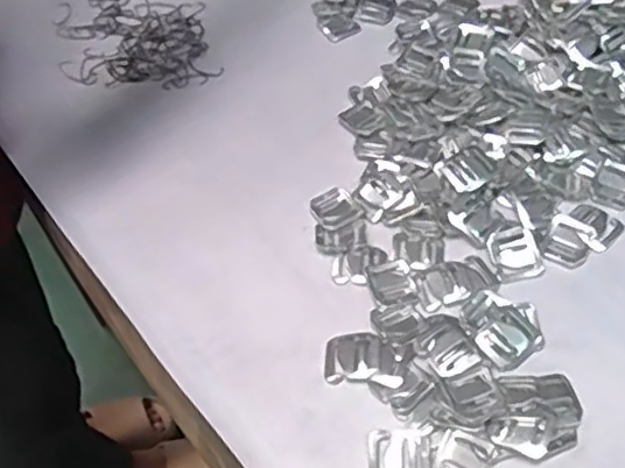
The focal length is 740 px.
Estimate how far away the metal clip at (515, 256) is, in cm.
48.8
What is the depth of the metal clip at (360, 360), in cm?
45.1
